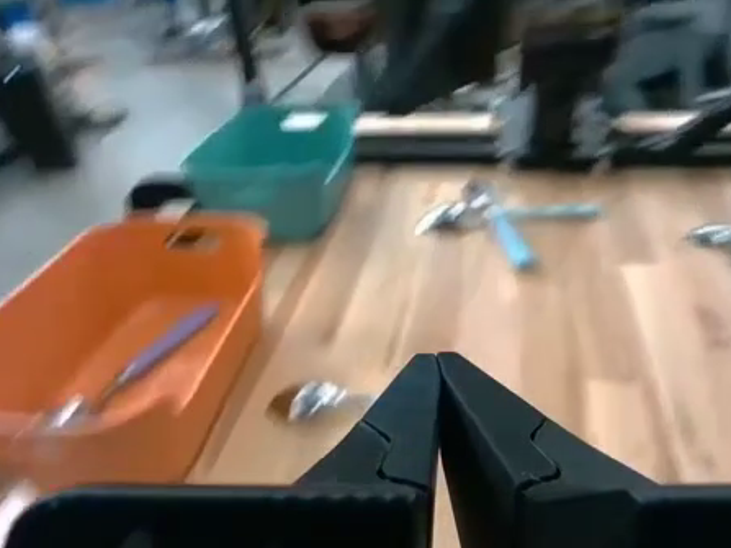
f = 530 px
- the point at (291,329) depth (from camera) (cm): 41.9
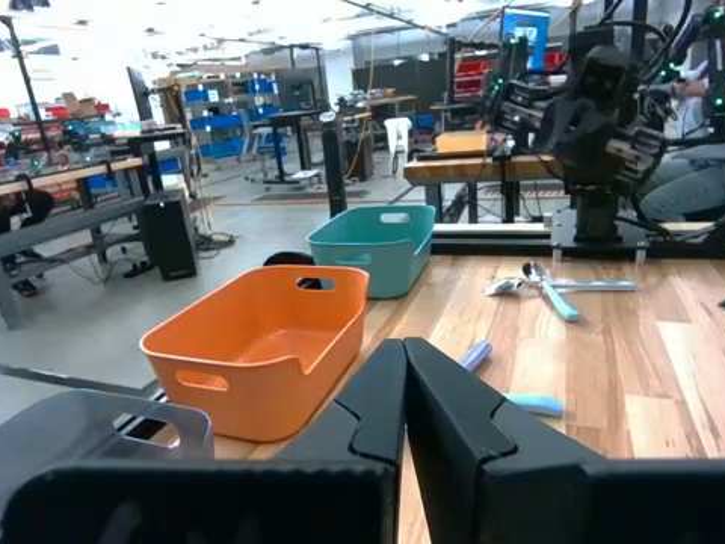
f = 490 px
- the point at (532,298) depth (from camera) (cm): 58.5
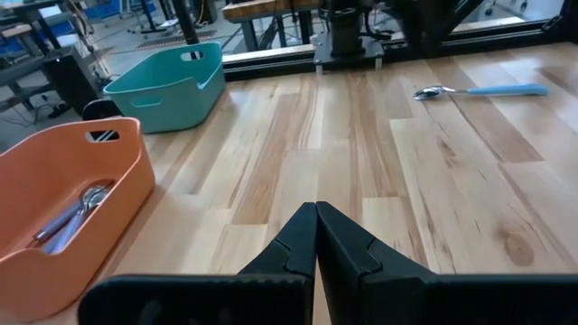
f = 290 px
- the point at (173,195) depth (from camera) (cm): 33.4
